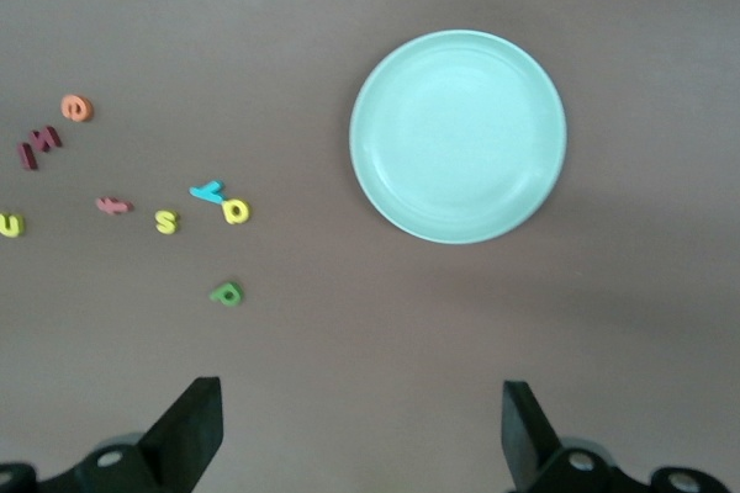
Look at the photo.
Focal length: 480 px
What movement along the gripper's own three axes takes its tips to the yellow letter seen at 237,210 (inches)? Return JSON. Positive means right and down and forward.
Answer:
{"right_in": -6.2, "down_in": -1.1, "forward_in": 13.8}
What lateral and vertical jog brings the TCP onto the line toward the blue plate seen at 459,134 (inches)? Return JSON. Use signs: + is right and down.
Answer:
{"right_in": 2.9, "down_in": -4.1}
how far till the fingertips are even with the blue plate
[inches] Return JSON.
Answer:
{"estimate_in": 12.4}
